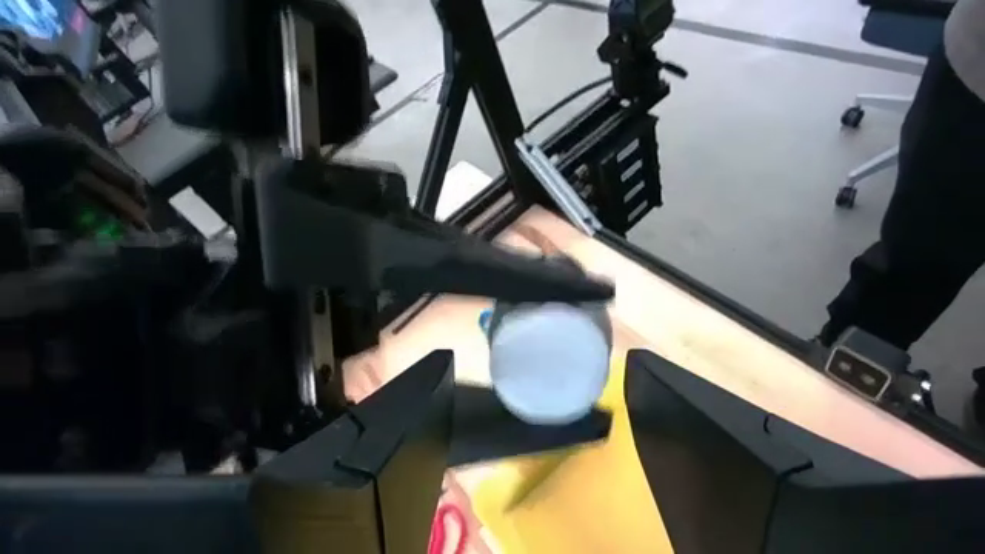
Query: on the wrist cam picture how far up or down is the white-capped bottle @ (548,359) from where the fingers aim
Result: Up 0.1 centimetres.
